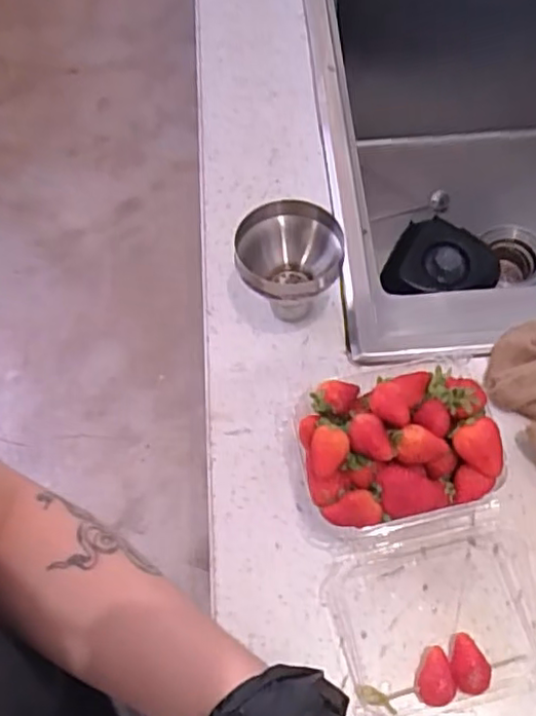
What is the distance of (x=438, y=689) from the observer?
41.2 centimetres

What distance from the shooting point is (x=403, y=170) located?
106.6cm

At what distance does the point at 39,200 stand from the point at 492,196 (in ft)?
3.640

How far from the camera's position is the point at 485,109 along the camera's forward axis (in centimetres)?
123.4

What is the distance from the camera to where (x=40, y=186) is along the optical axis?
1.697m

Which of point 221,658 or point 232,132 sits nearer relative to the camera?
point 221,658

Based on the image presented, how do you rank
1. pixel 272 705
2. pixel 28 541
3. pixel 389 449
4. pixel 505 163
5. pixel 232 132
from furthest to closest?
pixel 505 163, pixel 232 132, pixel 389 449, pixel 28 541, pixel 272 705

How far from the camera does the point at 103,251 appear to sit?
1552 mm

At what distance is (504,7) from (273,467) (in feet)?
2.688

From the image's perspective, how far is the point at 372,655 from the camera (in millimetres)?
439

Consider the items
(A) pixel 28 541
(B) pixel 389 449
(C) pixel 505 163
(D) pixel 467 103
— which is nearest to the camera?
(A) pixel 28 541

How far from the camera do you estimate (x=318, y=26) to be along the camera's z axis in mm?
764

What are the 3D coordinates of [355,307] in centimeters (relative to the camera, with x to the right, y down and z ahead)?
(8.0, -4.4, 60.6)

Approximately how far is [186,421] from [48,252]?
0.528 m

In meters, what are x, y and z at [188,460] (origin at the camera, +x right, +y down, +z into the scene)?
(-0.167, 0.221, 1.417)

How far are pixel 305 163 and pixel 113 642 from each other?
1.630 feet

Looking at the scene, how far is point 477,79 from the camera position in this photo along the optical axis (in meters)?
1.177

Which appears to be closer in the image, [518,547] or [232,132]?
[518,547]

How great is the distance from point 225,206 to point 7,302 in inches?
43.45

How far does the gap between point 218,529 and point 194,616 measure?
0.587 ft

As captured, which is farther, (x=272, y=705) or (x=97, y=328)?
(x=97, y=328)

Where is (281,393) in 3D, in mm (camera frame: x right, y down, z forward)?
(12, 31, 546)

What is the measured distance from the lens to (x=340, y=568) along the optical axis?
474 millimetres
